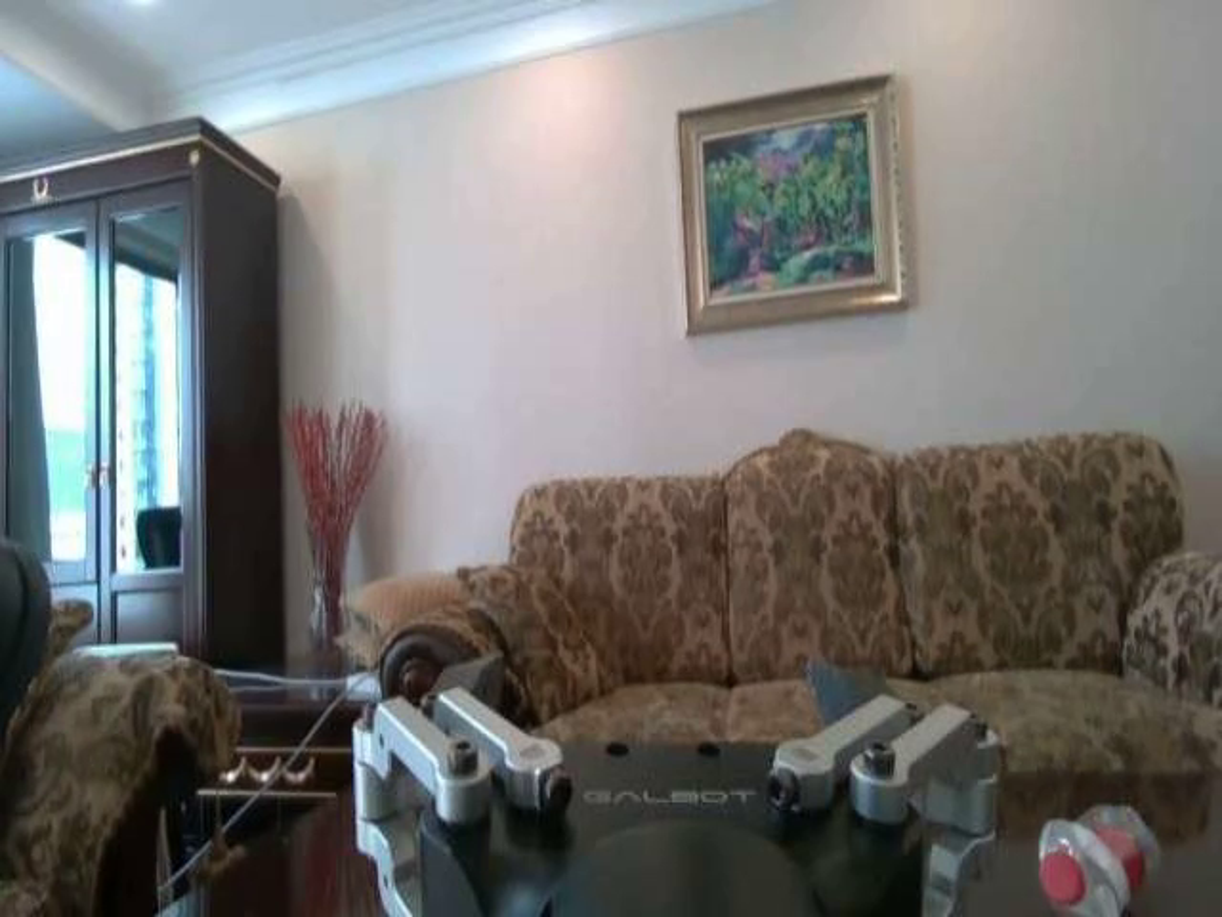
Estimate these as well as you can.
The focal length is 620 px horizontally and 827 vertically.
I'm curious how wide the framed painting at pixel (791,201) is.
0.77 metres

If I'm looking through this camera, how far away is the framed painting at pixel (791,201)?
2.27 metres

